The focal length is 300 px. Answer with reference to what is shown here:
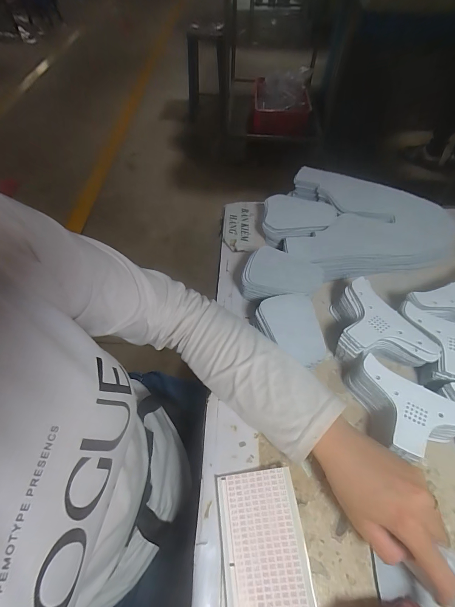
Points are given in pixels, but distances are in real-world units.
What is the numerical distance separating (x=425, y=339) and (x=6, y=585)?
1.326ft

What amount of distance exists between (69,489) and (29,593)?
5.0 cm

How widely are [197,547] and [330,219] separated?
17.48 inches

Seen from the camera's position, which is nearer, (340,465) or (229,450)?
(340,465)

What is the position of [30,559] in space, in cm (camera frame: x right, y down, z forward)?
(-11.3, 14.6, 17.2)

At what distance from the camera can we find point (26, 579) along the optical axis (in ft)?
0.553

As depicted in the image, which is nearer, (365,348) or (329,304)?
(365,348)

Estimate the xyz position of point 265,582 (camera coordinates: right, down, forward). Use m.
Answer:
(0.033, 0.246, 0.266)

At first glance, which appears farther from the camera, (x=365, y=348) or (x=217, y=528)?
(x=365, y=348)

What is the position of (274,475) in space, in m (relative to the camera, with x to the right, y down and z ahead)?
(0.047, 0.172, 0.302)

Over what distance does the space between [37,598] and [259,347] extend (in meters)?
0.244

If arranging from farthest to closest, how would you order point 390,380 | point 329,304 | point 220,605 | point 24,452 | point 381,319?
point 329,304
point 381,319
point 390,380
point 220,605
point 24,452

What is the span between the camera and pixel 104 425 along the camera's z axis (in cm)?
22.8

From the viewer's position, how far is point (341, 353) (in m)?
0.367

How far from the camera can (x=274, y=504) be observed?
0.292 metres

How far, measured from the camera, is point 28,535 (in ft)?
0.569

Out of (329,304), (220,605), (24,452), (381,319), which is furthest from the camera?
(329,304)

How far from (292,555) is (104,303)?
0.938ft

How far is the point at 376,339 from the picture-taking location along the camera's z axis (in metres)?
0.347

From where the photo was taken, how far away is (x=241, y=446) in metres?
0.332

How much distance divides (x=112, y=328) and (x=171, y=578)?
348 millimetres

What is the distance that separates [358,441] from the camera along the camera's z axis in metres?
0.270

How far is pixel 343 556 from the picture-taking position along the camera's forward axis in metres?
0.282
